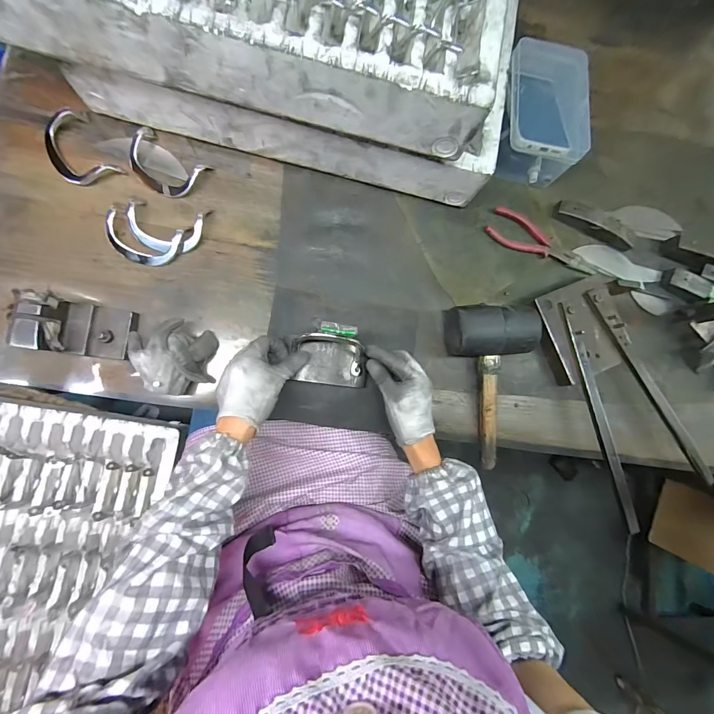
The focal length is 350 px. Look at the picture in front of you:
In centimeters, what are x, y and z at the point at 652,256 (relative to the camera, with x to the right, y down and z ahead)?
(49.6, -16.8, 58.1)

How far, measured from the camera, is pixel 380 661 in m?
0.228

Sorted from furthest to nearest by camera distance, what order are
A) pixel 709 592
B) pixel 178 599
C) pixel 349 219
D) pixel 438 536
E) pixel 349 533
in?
pixel 709 592 > pixel 349 219 > pixel 349 533 > pixel 438 536 > pixel 178 599

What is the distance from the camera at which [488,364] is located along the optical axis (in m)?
0.485

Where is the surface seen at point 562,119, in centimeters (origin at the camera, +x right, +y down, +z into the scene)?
(30.5, -35.2, 51.4)

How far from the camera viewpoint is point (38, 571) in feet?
2.034

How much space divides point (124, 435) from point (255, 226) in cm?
46.4

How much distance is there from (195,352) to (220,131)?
0.295 meters

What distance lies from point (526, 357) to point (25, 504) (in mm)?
896

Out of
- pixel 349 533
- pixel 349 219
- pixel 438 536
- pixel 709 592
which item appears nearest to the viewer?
pixel 438 536

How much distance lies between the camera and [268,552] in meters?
0.423

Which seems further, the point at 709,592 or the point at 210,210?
the point at 709,592

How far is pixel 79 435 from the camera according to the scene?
0.637m

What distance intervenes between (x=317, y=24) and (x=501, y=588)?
58.9cm

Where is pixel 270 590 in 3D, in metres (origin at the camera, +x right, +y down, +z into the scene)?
(-0.091, 0.245, 0.364)

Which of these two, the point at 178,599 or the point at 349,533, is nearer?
the point at 178,599

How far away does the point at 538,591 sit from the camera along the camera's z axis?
1314mm

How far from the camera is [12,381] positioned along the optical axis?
0.417 m

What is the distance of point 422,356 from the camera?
1.667 feet

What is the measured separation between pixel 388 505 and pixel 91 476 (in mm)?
571

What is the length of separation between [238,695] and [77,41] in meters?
0.581

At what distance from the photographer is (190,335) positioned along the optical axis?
0.454m
